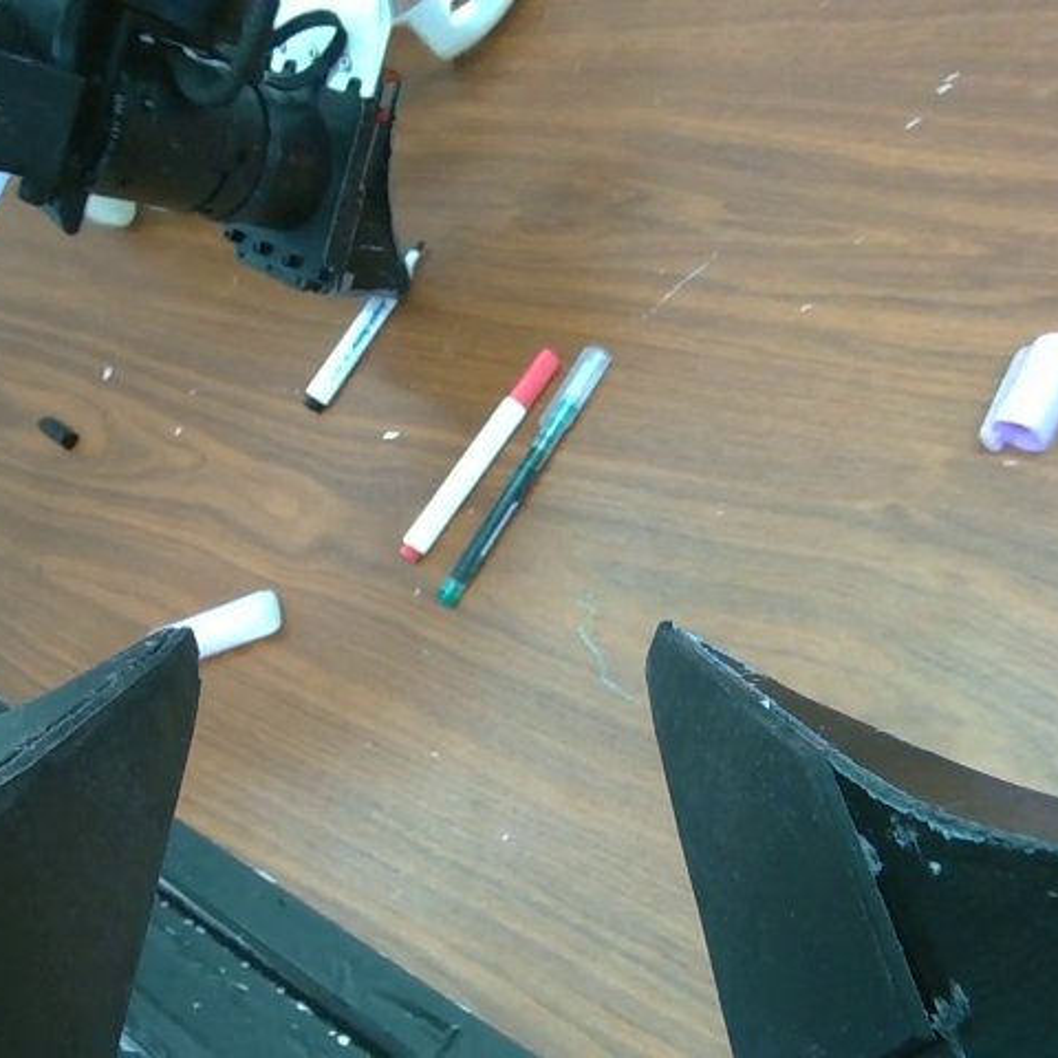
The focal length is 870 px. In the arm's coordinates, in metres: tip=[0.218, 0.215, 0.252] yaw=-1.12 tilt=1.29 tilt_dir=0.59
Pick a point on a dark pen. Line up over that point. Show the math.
Dark pen: pixel (516, 481)
Where the gripper would land: (686, 784)
Offset right in the image ~ -0.061 m
Offset up in the image ~ 0.141 m
Image right, in the arm's axes = (cos(yaw), sin(yaw)) = (cos(-1.12), sin(-1.12)) = (0.436, -0.900)
Image up, in the arm's axes = (-sin(yaw), cos(yaw)) = (0.900, 0.436)
Move = offset right * image right + offset up * image up = -0.061 * (0.436, -0.900) + 0.141 * (0.900, 0.436) = (0.100, 0.116) m
Goal = tip + move = (0.218, 0.215) + (0.100, 0.116) = (0.318, 0.331) m
Distance to move = sqrt(0.100**2 + 0.116**2) = 0.153 m
Already lined up (within 0.02 m)? 0.153 >= 0.02, so no
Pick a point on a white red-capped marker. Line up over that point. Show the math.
White red-capped marker: pixel (481, 455)
Where the gripper would land: (686, 784)
Offset right in the image ~ -0.079 m
Offset up in the image ~ 0.158 m
Image right, in the arm's axes = (cos(yaw), sin(yaw)) = (cos(-1.12), sin(-1.12)) = (0.436, -0.900)
Image up, in the arm's axes = (-sin(yaw), cos(yaw)) = (0.900, 0.436)
Move = offset right * image right + offset up * image up = -0.079 * (0.436, -0.900) + 0.158 * (0.900, 0.436) = (0.108, 0.140) m
Goal = tip + move = (0.218, 0.215) + (0.108, 0.140) = (0.326, 0.355) m
Distance to move = sqrt(0.108**2 + 0.140**2) = 0.177 m
Already lined up (within 0.02 m)? 0.177 >= 0.02, so no
